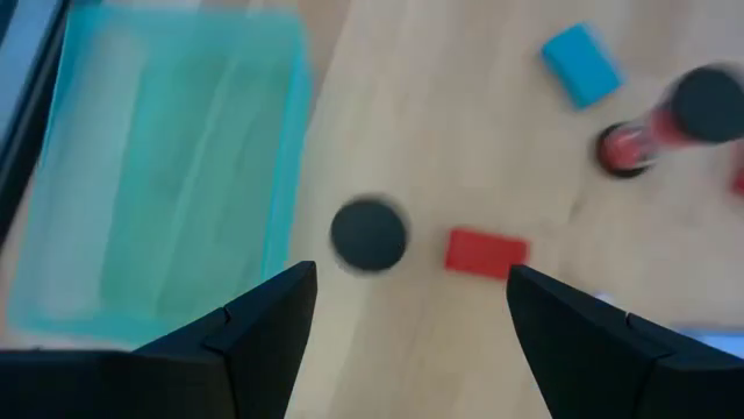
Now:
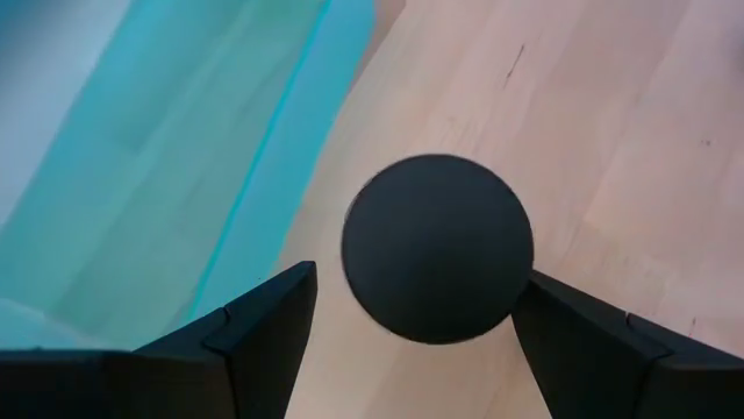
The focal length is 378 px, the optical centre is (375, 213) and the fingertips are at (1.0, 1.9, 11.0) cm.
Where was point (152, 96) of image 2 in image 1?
[178, 150]
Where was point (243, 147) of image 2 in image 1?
[250, 175]
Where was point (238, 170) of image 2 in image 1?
[251, 191]
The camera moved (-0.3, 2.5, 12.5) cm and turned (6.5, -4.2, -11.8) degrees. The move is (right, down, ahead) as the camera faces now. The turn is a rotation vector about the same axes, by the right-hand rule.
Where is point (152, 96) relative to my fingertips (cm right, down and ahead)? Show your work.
In image 1: (178, 150)
Lens distortion: small
Corrected for the turn = (178, 150) rotated by (-6.5, 4.2, 11.8) degrees = (227, 160)
Shift in x = 227 − 152 = 75 px
Pixels from centre = 227 − 375 = -148 px
Depth = (focal length × move right − pixels from centre × move ahead) / shift = (378 × (-0.3) − (-148) × 12.5) / 75 = (-113.4 − (-1850)) / 75 = 1736.6 / 75 = 23.2 cm
Right of the camera ≈ -13.8 cm
Down from the camera ≈ -7.3 cm
Offset = (right, down, depth) − fingertips = (-13.8, -7.3, 23.2) − (1.0, 1.9, 11.0) = (-14.8, -9.2, 12.2) cm
Would the fingertips close on that exact spot? no
